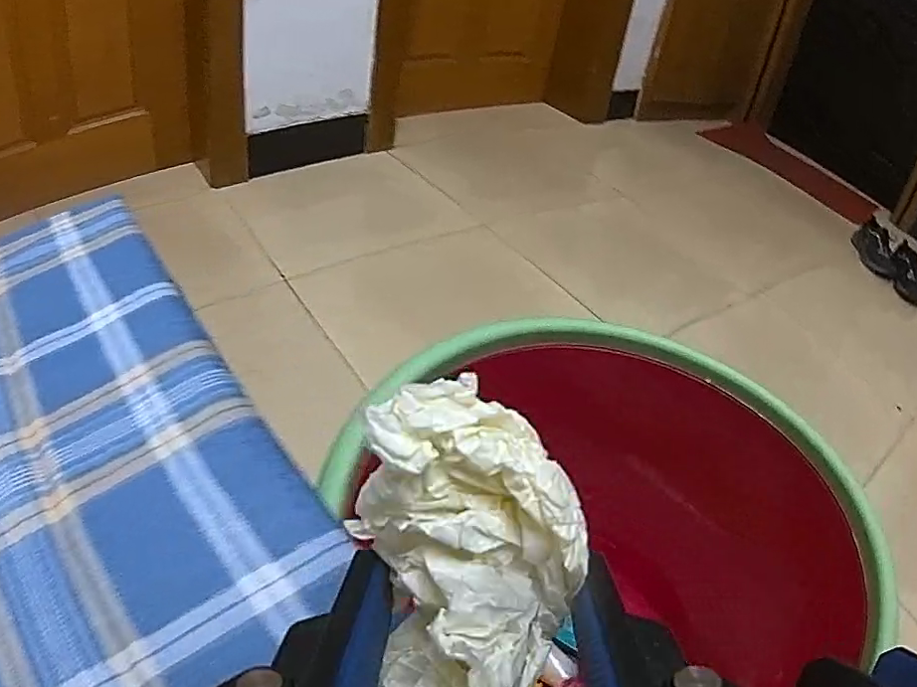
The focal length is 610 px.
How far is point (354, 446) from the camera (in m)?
0.232
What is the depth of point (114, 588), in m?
0.154
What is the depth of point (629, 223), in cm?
152.6
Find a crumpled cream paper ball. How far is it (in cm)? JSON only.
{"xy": [477, 541], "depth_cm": 10.0}
